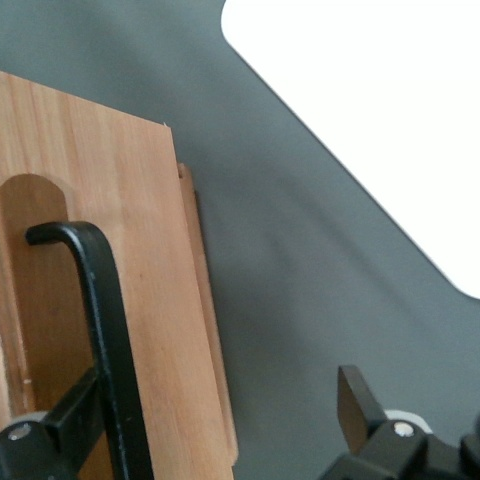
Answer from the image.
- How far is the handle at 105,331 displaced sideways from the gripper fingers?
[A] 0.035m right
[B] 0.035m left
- [B] 0.035m left
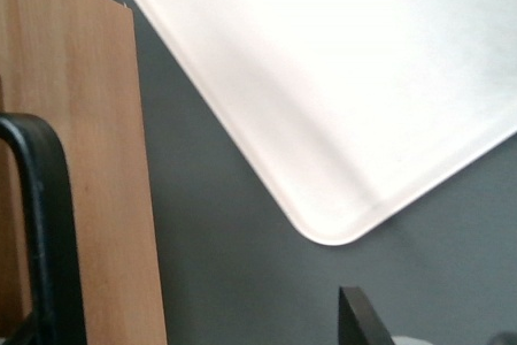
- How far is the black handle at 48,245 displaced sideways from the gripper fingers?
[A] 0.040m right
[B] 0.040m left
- [B] 0.040m left
